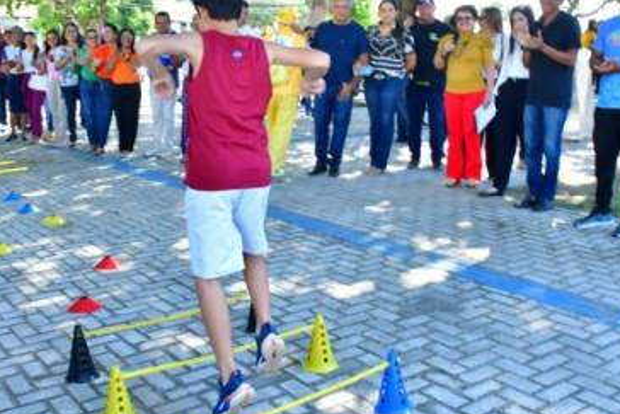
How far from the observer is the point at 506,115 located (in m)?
9.01

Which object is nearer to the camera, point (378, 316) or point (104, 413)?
point (104, 413)

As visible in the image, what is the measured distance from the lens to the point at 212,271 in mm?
3961

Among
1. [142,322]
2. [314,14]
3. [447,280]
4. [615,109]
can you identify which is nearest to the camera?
[142,322]

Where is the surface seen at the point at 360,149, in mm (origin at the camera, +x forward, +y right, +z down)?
(13295, 798, -924)

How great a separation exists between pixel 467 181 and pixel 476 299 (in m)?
4.27

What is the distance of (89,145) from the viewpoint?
13613 mm

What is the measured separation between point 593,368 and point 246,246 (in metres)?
2.03

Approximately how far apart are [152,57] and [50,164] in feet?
28.5

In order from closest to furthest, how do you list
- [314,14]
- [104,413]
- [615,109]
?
[104,413] → [615,109] → [314,14]

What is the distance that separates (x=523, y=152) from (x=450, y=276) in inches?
152

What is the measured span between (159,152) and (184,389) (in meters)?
8.56

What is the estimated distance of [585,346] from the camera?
493 centimetres

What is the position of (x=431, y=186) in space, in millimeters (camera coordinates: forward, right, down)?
(9969, 1448, -244)

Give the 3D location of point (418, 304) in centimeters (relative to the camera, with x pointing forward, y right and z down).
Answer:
(566, 73, 66)

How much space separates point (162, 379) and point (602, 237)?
4.61m

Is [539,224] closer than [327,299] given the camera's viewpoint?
No

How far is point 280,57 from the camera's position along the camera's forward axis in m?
4.13

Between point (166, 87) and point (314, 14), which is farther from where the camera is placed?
point (314, 14)

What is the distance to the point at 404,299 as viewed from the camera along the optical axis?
18.9ft

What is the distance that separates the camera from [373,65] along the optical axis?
403 inches

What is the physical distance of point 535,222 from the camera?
8108 mm

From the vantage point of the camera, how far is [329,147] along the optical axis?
1142 cm
